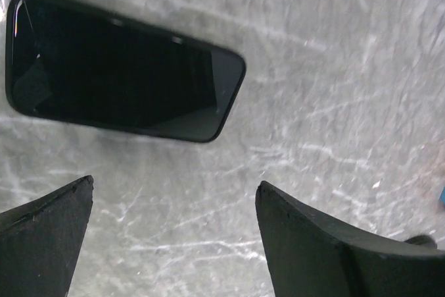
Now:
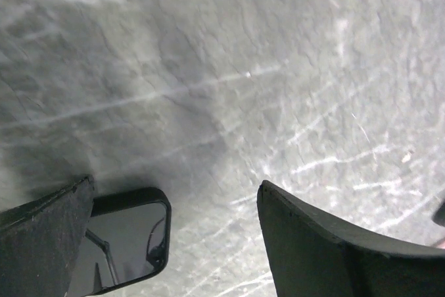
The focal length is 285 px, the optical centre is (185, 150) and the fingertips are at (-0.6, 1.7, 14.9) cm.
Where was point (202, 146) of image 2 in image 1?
[255, 83]
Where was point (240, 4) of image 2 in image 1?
out of view
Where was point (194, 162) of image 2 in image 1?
[244, 94]
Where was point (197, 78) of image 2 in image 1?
[276, 27]
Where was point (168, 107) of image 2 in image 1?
[252, 38]
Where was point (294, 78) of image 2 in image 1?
[330, 63]
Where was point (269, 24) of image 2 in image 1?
[331, 13]
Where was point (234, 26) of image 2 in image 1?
[312, 2]
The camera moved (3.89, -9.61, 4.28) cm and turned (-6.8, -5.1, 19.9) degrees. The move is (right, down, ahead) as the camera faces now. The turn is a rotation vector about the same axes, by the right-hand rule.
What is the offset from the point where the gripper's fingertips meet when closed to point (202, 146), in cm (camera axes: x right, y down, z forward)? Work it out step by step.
Match in image 1: (255, 83)
Lens distortion: small
With the camera's turn undone = (255, 83) rotated by (6.8, 5.1, -19.9) degrees = (250, 19)
Disparity in y = 19 - 146 = -127 px
Pixels from centre = 19 - 150 = -131 px
Depth = (focal length * move down - pixels from centre * move ahead) / disparity = (285 * (-9.61) - (-131) * 4.28) / (-127) = (-2738.85 - (-560.68)) / (-127) = -2178.17 / (-127) = 17.2 cm
Right of the camera = (x - centre x) * depth / focal length = (202 - 185) * 17.2 / 285 = 1.0 cm
Down from the camera = (y - centre y) * depth / focal length = (146 - 150) * 17.2 / 285 = -0.2 cm
From the fingertips = (right, down, depth) - fingertips = (1.0, -0.2, 17.2) - (-0.6, 1.7, 14.9) = (1.6, -1.9, 2.3) cm
Between the fingers? no
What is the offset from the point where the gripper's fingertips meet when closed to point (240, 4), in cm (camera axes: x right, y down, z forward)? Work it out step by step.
Match in image 1: out of view, so can't triangulate
Depth by eye: about 13.2 cm
Right of the camera = (x - centre x) * depth / focal length = (240 - 185) * 13.2 / 285 = 2.5 cm
Down from the camera = (y - centre y) * depth / focal length = (4 - 150) * 13.2 / 285 = -6.8 cm
From the fingertips = (right, down, depth) - fingertips = (2.5, -6.8, 13.2) - (-0.6, 1.7, 14.9) = (3.1, -8.5, -1.7) cm
Between the fingers? no
